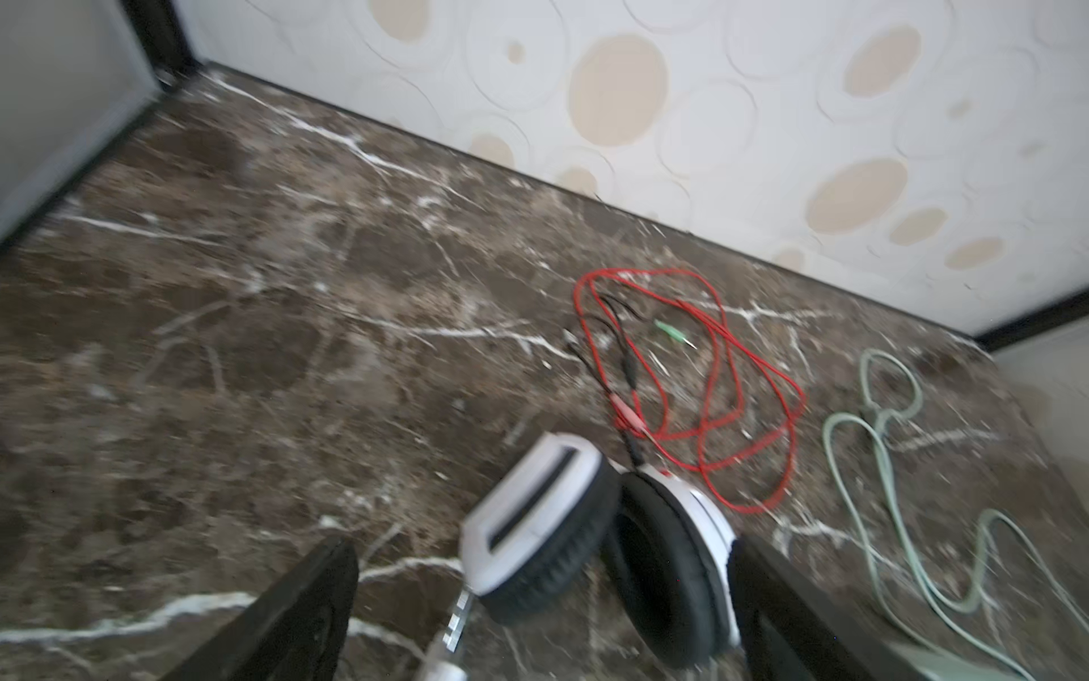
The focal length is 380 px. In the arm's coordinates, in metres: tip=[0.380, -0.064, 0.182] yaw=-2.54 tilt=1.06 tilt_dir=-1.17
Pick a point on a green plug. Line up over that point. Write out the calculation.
Green plug: at (675, 332)
Going straight down, the gripper lands at: (440, 585)
Offset right in the picture ≈ 0.210 m
Offset up in the picture ≈ 0.209 m
Picture right, in the arm's axes = (cos(yaw), sin(yaw)) = (cos(-2.54), sin(-2.54)) = (-0.824, -0.566)
Picture up, in the arm's axes = (-sin(yaw), cos(yaw)) = (0.566, -0.824)
Move = offset right × picture right + offset up × picture up = 0.210 × (-0.824, -0.566) + 0.209 × (0.566, -0.824) = (-0.055, -0.291) m
New position = tip + move = (0.380, -0.064) + (-0.055, -0.291) = (0.325, -0.355) m
Length of the move = √((-0.055)² + (-0.291)²) = 0.296 m
Already lined up (within 0.02 m)? 0.296 ≥ 0.02, so no
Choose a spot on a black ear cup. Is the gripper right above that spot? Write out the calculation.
Black ear cup: at (542, 577)
Going straight down, the gripper lands at: (440, 585)
Offset right in the picture ≈ 0.034 m
Offset up in the picture ≈ 0.000 m
Picture right, in the arm's axes = (cos(yaw), sin(yaw)) = (cos(-2.54), sin(-2.54)) = (-0.824, -0.566)
Picture up, in the arm's axes = (-sin(yaw), cos(yaw)) = (0.566, -0.824)
Move = offset right × picture right + offset up × picture up = 0.034 × (-0.824, -0.566) + 0.000 × (0.566, -0.824) = (-0.028, -0.019) m
New position = tip + move = (0.380, -0.064) + (-0.028, -0.019) = (0.352, -0.083) m
Length of the move = √((-0.028)² + (-0.019)²) = 0.034 m
Lined up (within 0.02 m)? 0.034 ≥ 0.02, so no
